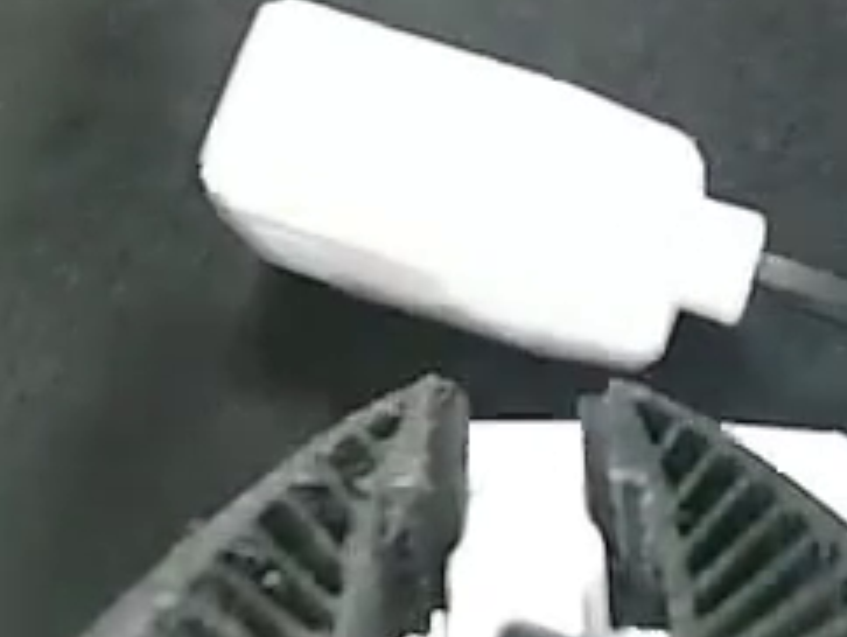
the white plug near (x=442, y=180) physical width (m): 0.027
physical length of the white plug near (x=442, y=180) (m): 0.057
camera-to-white plug near (x=442, y=180) distance (m): 0.157
